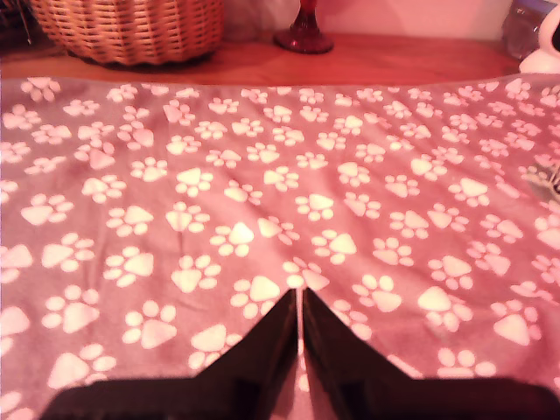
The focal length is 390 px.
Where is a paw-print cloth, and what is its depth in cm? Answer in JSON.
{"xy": [166, 209], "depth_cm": 30.6}
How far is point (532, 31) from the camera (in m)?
0.61
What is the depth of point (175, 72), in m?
0.49
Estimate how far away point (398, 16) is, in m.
0.66
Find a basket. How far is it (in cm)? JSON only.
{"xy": [127, 32], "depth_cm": 43.3}
